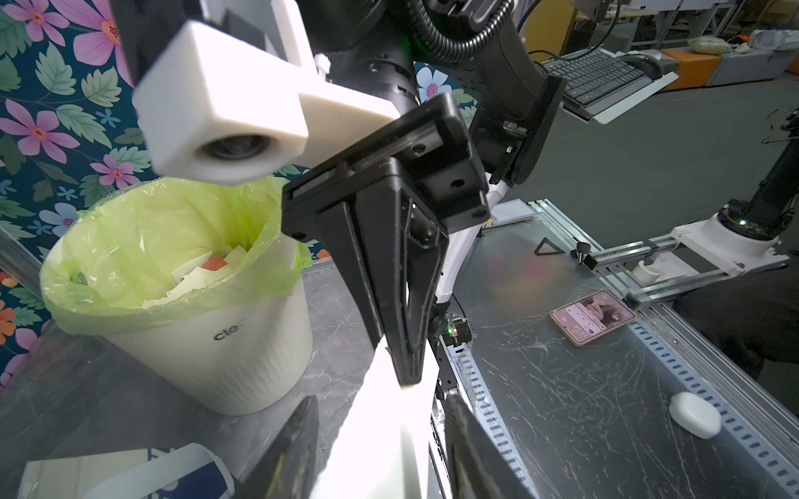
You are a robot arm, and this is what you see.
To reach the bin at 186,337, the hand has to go left.
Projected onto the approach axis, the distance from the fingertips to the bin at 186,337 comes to 16 centimetres.
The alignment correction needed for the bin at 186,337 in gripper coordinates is 21 centimetres to the left and 12 centimetres down.
